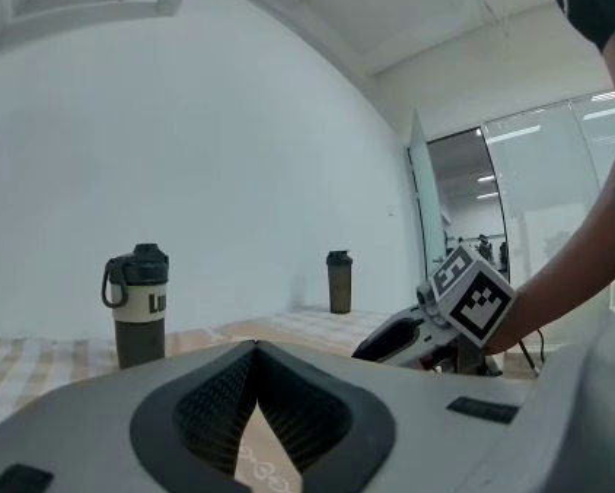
* **distance camera to point (413,149):** 247.0 cm
* **depth at point (133,70):** 39.8 cm
* **point (251,305) range from camera:** 69.2 cm
* **true distance point (123,292) to point (251,305):** 49.3 cm
* **point (123,292) depth value:** 22.0 cm
* **camera range to point (295,280):** 86.0 cm
* **camera range to point (397,231):** 189.5 cm
* **point (120,150) distance from lens:** 39.5 cm
